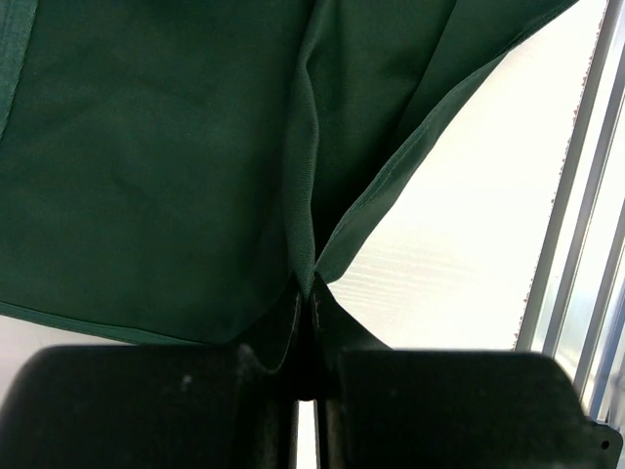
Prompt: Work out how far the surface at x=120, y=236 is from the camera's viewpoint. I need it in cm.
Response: 17.5 cm, roughly.

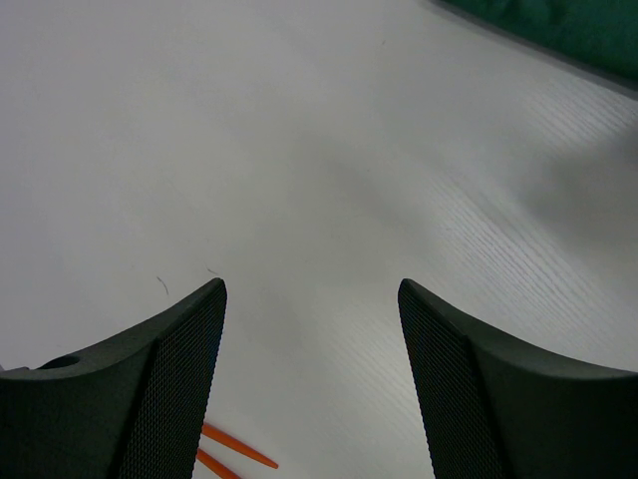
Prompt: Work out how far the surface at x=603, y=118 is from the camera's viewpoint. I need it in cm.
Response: 26.7 cm, roughly.

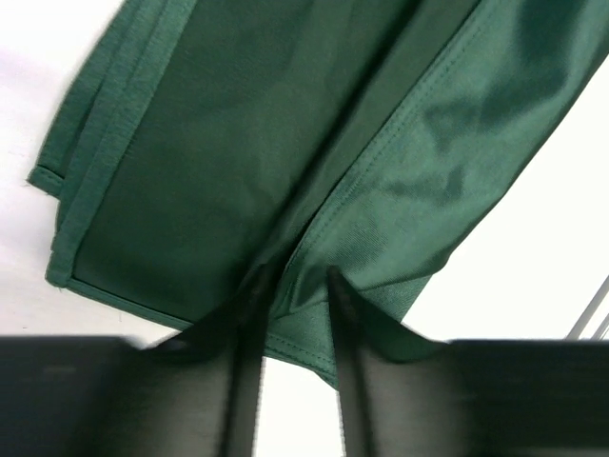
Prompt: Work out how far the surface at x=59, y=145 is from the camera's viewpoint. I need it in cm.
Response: 13.6 cm, roughly.

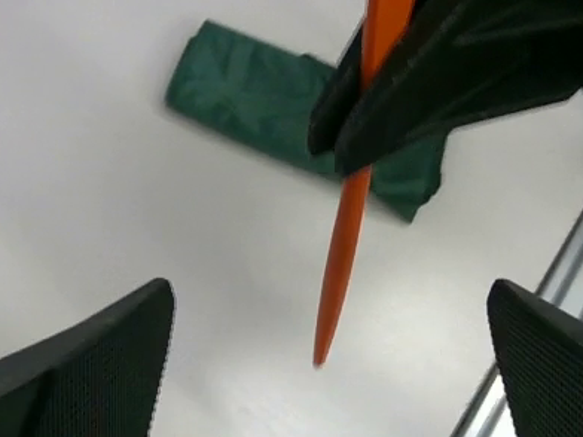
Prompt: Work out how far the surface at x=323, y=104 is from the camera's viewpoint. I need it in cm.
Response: 13.1 cm, roughly.

